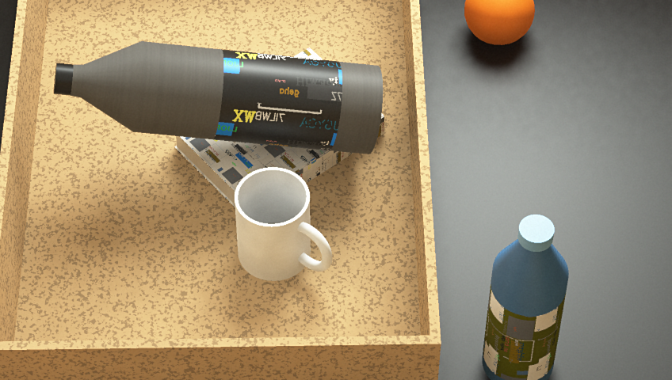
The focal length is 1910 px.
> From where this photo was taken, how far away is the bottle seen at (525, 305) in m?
1.65 m
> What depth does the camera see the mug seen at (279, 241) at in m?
1.78 m
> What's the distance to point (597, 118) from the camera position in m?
1.96 m
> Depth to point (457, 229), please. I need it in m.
1.87 m
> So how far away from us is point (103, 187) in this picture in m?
1.90 m
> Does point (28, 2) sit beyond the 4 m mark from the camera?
No
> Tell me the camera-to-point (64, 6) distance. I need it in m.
2.06 m
